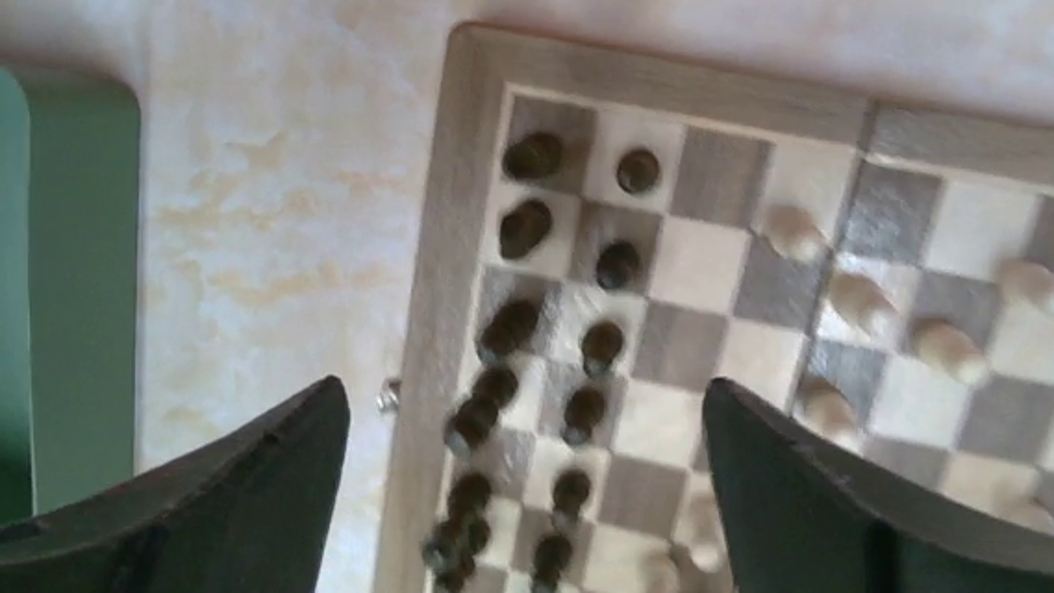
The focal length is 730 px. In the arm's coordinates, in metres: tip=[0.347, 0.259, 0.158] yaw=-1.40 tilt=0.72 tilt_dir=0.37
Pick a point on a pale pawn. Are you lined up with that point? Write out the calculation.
Pale pawn: pixel (945, 349)
Going straight down, the gripper lands at: (584, 296)
Gap right in the image ≈ 0.120 m
Gap up in the image ≈ -0.011 m
Image right, in the arm's axes = (cos(yaw), sin(yaw)) = (cos(-1.40), sin(-1.40)) = (0.170, -0.985)
Image up, in the arm's axes = (-sin(yaw), cos(yaw)) = (0.985, 0.170)
Move = gap right · image right + gap up · image up = 0.120 · (0.170, -0.985) + (-0.011) · (0.985, 0.170) = (0.010, -0.120) m
Target = tip + move = (0.347, 0.259) + (0.010, -0.120) = (0.357, 0.139) m
Length of the move = √(0.010² + (-0.120)²) = 0.120 m
Lined up (within 0.02 m)? 0.120 ≥ 0.02, so no
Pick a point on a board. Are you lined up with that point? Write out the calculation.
Board: pixel (912, 214)
Going straight down, the gripper lands at: (584, 296)
Gap right in the image ≈ 0.109 m
Gap up in the image ≈ 0.032 m
Image right, in the arm's axes = (cos(yaw), sin(yaw)) = (cos(-1.40), sin(-1.40)) = (0.170, -0.985)
Image up, in the arm's axes = (-sin(yaw), cos(yaw)) = (0.985, 0.170)
Move = gap right · image right + gap up · image up = 0.109 · (0.170, -0.985) + 0.032 · (0.985, 0.170) = (0.050, -0.102) m
Target = tip + move = (0.347, 0.259) + (0.050, -0.102) = (0.397, 0.157) m
Length of the move = √(0.050² + (-0.102)²) = 0.114 m
Lined up (within 0.02 m)? 0.114 ≥ 0.02, so no
